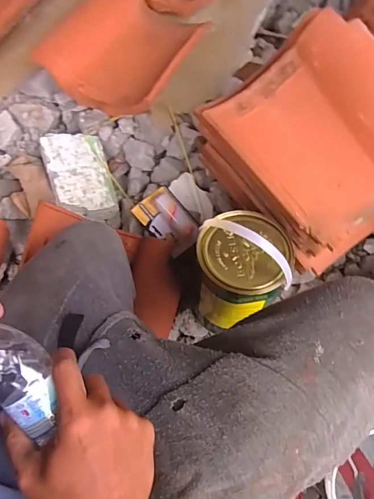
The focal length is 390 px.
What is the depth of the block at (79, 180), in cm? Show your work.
Endpoints: (40, 137), (118, 225)
Physical size ≈ 27.1 cm
Size in the image = √((118 − 40)² + (225 − 137)²) = 118 px
Depth = focal length × physical size / size in the image = 390 × 27.1 / 118 = 89.6 cm
